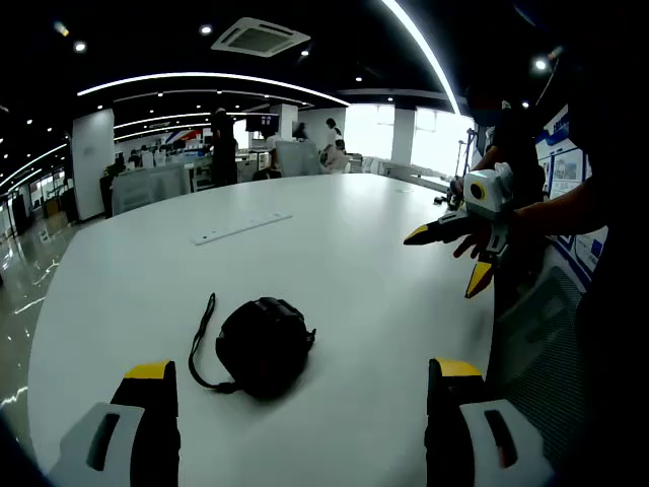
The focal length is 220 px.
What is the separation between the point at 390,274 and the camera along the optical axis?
0.381 m

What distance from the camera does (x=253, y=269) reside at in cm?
36.8

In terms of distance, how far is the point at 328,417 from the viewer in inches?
6.32

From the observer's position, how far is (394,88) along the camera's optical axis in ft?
12.544

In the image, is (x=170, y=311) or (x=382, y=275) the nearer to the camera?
(x=170, y=311)

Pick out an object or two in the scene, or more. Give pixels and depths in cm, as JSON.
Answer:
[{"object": "tape measure", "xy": [264, 344], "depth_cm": 15.2}]

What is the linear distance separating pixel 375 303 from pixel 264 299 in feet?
0.622

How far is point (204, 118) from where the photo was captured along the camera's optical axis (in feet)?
16.168

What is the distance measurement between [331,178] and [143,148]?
602.1 cm

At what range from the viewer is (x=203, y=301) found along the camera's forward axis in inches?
11.24

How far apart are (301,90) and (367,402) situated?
6765 millimetres

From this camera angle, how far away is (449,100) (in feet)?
11.083

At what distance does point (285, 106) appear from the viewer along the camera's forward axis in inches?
217.06

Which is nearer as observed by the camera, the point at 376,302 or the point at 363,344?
the point at 363,344

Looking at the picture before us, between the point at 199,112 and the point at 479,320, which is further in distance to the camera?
the point at 199,112

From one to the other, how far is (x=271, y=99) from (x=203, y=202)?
661.5 cm

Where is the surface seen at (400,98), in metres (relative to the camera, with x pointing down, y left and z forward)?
(-4.246, -2.342, 4.285)

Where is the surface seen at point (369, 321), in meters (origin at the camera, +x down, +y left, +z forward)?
(0.088, -0.077, 0.277)
